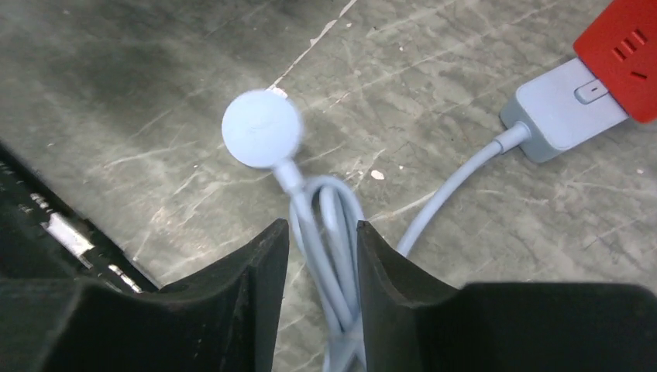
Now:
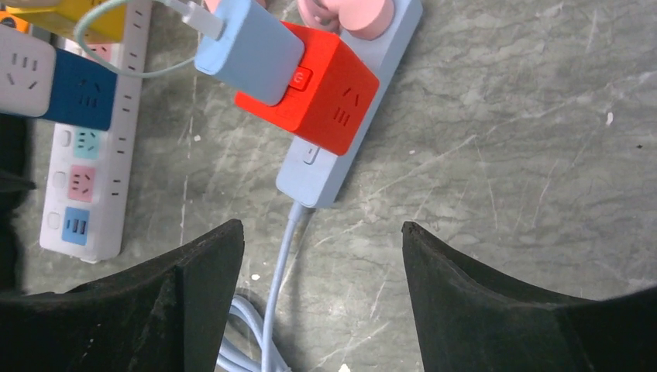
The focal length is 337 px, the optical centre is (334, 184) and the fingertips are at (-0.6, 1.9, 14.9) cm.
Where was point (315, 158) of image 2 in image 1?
[595, 100]
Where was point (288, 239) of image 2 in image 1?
[480, 164]
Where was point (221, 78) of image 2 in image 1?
out of view
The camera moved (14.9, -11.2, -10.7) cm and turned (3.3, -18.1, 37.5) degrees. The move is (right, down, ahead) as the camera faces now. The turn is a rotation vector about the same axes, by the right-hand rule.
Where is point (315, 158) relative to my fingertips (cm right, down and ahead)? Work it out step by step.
In image 1: (595, 100)
Lens distortion: small
Corrected for the turn = (595, 100) rotated by (-3.3, 18.1, -37.5) degrees = (654, -125)
Parallax in x = 654 - 315 = 339 px
Pixels from centre = 654 - 334 = 320 px
Depth = (focal length · move right - pixels from centre · move ahead) / parallax = (337 · 14.9 - 320 · (-10.7)) / 339 = (5021.3 - (-3424)) / 339 = 8445.3 / 339 = 24.9 cm
Right of the camera = (x - centre x) · depth / focal length = (315 - 334) · 24.9 / 337 = -1.4 cm
Down from the camera = (y - centre y) · depth / focal length = (158 - 184) · 24.9 / 337 = -1.9 cm
From the fingertips = (right, down, depth) - fingertips = (-1.4, -1.9, 24.9) - (-0.6, 1.9, 14.9) = (-0.8, -3.8, 10.0) cm
Between the fingers? no
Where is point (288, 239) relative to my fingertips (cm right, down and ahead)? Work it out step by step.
In image 1: (480, 164)
Lens distortion: small
Corrected for the turn = (480, 164) rotated by (-3.3, 18.1, -37.5) degrees = (572, 42)
Parallax in x = 572 - 288 = 284 px
Pixels from centre = 572 - 334 = 238 px
Depth = (focal length · move right - pixels from centre · move ahead) / parallax = (337 · 14.9 - 238 · (-10.7)) / 284 = (5021.3 - (-2546.6)) / 284 = 7567.9 / 284 = 26.6 cm
Right of the camera = (x - centre x) · depth / focal length = (288 - 334) · 26.6 / 337 = -3.6 cm
Down from the camera = (y - centre y) · depth / focal length = (239 - 184) · 26.6 / 337 = 4.3 cm
From the fingertips = (right, down, depth) - fingertips = (-3.6, 4.3, 26.6) - (-0.6, 1.9, 14.9) = (-3.0, 2.4, 11.7) cm
Between the fingers? no
